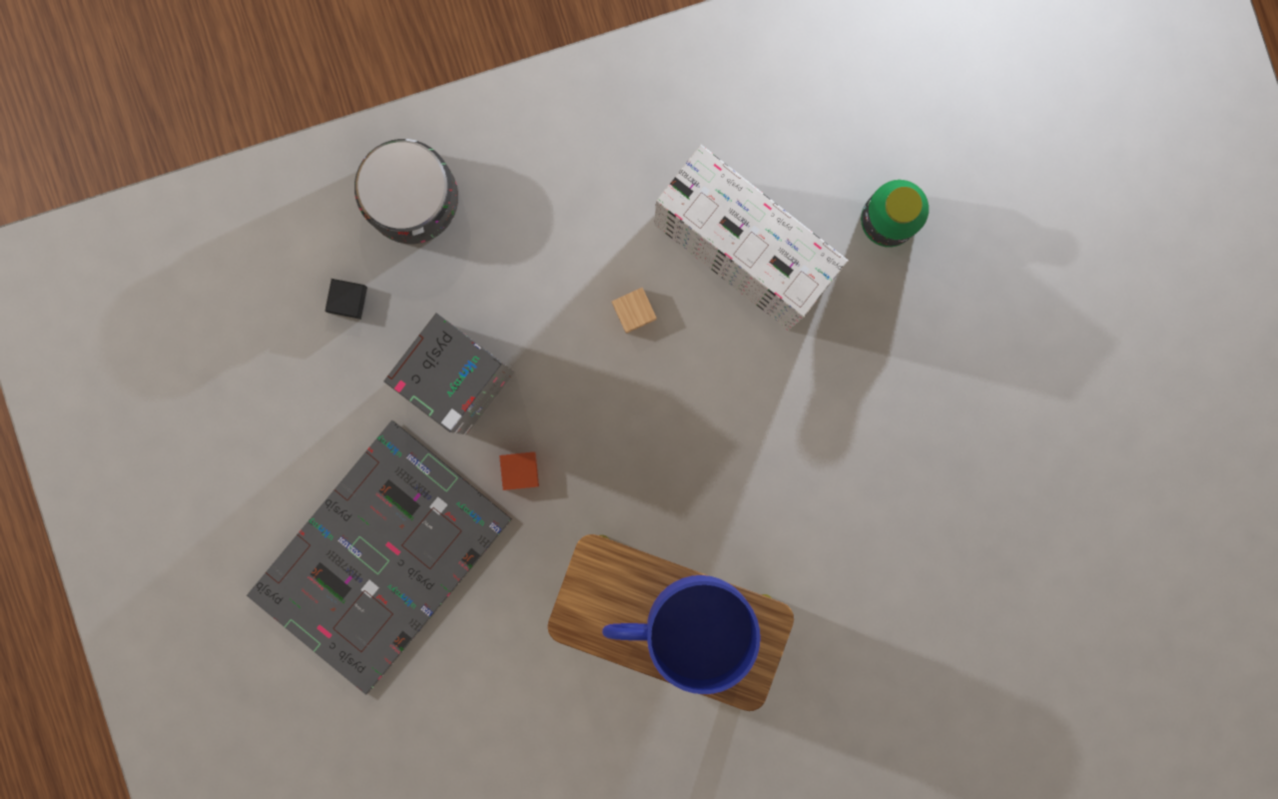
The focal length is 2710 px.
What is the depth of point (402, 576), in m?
2.414
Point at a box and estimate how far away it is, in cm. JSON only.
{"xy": [448, 376], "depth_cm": 221.4}
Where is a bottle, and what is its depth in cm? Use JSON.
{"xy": [895, 213], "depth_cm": 229.6}
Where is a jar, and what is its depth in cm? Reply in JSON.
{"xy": [406, 191], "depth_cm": 232.6}
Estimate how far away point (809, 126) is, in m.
2.437
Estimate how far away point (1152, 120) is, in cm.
243.7
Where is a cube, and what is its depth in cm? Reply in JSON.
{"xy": [345, 299], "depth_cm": 240.3}
